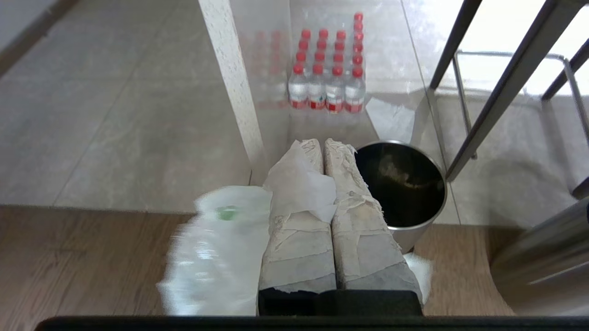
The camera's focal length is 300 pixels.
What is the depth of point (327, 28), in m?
1.063
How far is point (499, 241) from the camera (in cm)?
80.5
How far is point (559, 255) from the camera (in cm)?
56.1
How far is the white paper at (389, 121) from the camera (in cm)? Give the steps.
Physical span ≈ 15.5 cm
Edges: (369, 116), (412, 128)
Span in the image = √((412 - 369)² + (128 - 116)²) = 45 px
Distance = focal length · physical span / span in the image = 300 · 15.5 / 45 = 103.3 cm
